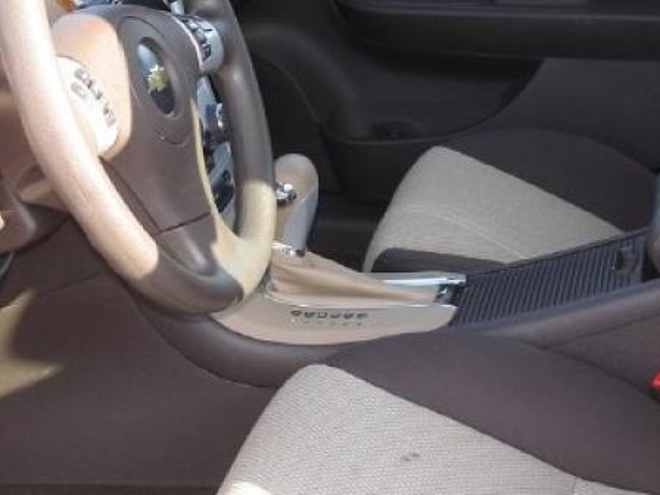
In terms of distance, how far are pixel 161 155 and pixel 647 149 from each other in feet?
4.42

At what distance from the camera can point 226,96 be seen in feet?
5.99

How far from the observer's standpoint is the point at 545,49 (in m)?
2.73

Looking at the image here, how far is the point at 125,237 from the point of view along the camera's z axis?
1.46 meters

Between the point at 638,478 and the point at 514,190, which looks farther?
the point at 514,190

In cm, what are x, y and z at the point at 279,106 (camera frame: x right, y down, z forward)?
(-10, -27, 288)

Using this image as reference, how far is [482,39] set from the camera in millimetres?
2760

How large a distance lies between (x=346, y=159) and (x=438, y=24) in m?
0.30

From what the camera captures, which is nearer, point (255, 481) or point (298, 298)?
point (255, 481)

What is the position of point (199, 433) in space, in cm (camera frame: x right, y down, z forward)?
(-17, 25, 198)

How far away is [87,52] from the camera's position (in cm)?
152

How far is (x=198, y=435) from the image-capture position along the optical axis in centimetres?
198

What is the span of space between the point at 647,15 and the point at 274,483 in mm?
1504

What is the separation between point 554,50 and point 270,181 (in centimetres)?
106

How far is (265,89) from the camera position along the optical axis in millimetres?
2891

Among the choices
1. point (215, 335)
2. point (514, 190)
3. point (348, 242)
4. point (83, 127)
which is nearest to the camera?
point (83, 127)

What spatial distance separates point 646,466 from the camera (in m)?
1.55

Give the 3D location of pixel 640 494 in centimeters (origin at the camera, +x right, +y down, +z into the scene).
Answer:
(32, 25, 153)

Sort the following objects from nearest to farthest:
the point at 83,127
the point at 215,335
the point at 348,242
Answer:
the point at 83,127
the point at 215,335
the point at 348,242

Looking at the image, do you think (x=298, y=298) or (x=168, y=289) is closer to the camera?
(x=168, y=289)

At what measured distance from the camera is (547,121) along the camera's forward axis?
9.03ft

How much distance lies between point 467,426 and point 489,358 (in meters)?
0.13

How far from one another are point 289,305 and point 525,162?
66 cm
